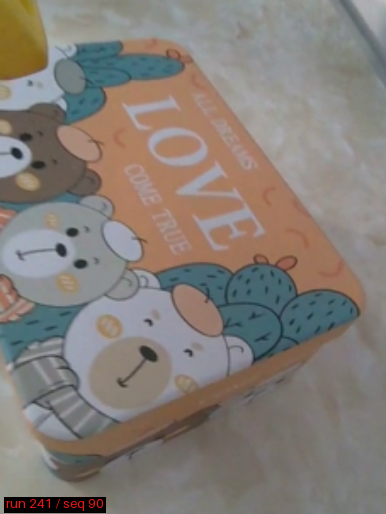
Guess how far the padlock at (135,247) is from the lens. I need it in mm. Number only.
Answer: 170
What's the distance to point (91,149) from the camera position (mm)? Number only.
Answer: 194
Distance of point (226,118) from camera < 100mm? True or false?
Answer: False
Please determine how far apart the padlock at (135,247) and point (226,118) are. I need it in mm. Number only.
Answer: 88
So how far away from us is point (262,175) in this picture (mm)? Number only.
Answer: 205
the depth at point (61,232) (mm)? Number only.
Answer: 167
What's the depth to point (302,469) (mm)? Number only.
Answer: 205
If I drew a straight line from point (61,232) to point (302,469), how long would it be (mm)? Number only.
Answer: 147
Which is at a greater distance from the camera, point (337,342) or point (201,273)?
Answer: point (337,342)
